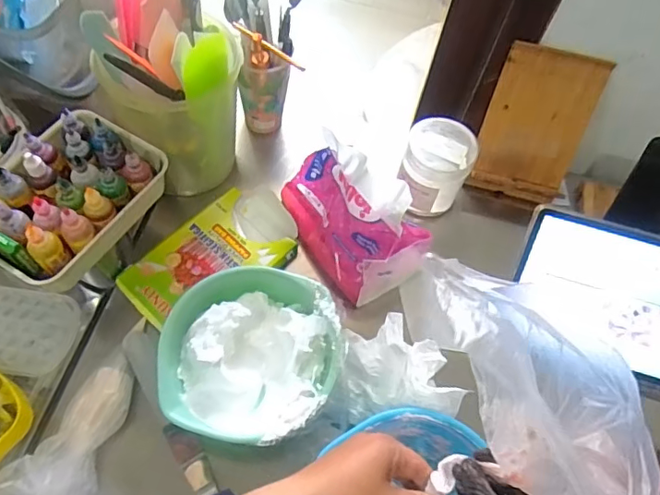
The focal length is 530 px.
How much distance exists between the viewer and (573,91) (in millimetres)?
669

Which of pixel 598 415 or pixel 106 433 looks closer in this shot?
pixel 598 415

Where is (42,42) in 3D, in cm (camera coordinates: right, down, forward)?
(-32.4, -23.1, 58.6)

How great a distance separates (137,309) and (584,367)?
48.5 centimetres

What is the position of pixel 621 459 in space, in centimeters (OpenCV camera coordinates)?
(17.4, 12.7, 32.1)

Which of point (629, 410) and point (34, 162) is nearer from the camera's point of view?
point (629, 410)

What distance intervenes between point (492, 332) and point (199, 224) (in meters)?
0.45

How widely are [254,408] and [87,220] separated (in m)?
0.27

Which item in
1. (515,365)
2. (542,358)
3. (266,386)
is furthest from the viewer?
(266,386)

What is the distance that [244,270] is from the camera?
588 millimetres

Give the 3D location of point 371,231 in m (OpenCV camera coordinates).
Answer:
(0.048, -0.019, 0.613)

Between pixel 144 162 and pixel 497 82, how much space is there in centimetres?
45.0

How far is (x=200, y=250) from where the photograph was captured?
0.66 m

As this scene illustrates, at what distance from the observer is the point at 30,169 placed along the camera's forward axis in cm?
53.6

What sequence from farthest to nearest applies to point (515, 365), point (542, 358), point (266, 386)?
point (266, 386)
point (542, 358)
point (515, 365)

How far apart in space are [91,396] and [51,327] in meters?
0.10

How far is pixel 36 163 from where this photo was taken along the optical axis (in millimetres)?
535

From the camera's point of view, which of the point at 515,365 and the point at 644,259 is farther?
the point at 644,259

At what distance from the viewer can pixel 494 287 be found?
36.0cm

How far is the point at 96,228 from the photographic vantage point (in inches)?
21.49

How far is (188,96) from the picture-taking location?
55.2cm

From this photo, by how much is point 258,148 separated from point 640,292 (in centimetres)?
52.1

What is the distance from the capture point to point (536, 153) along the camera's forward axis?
71.6cm
